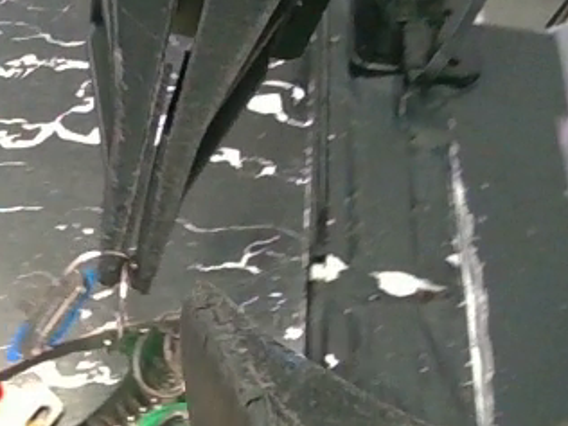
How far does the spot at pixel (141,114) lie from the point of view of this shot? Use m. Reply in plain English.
I'd say 0.168 m.
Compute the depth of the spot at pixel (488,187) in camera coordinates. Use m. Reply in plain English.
That's 0.417 m.
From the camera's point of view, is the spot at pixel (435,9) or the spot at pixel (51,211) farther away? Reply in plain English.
The spot at pixel (435,9) is farther.
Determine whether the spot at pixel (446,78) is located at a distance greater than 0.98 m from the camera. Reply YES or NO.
NO
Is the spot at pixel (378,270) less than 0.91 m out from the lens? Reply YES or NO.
YES
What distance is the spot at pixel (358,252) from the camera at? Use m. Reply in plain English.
The spot at pixel (358,252) sits about 0.388 m away.
